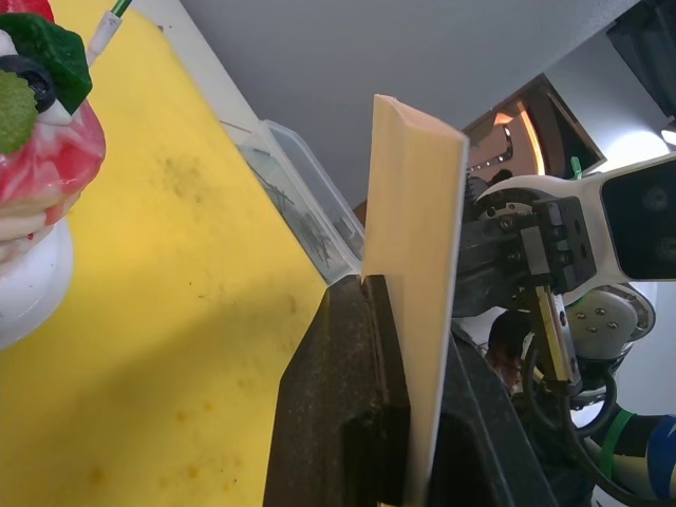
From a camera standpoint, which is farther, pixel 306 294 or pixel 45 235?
pixel 306 294

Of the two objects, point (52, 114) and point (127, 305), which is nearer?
point (52, 114)

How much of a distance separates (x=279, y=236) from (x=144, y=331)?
0.738 ft

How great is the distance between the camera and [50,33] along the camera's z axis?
11.9cm

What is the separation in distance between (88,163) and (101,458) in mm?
104

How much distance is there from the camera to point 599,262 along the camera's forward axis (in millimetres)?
171

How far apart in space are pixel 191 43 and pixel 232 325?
52.4 centimetres

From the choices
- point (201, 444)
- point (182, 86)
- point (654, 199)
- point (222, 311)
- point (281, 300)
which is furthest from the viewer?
point (182, 86)

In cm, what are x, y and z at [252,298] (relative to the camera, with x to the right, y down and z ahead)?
(-6.2, 3.0, 30.3)

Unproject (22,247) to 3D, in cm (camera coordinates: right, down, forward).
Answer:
(-10.6, -0.3, 13.9)

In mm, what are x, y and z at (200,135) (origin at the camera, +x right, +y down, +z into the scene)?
(-130, -114, 390)

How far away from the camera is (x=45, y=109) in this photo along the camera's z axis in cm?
11.5

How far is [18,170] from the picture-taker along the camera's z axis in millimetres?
110

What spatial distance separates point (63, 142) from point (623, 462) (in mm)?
371

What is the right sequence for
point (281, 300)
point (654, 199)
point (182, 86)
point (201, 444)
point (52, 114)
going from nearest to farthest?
point (52, 114) → point (654, 199) → point (201, 444) → point (281, 300) → point (182, 86)

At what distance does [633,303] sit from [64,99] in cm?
32.2

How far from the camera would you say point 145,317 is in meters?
0.205

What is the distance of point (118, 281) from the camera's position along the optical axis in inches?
8.03

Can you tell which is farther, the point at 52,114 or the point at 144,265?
the point at 144,265

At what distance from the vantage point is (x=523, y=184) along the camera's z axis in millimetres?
185

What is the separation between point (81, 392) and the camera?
0.158 metres

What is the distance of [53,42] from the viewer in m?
0.119

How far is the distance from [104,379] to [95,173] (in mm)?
83
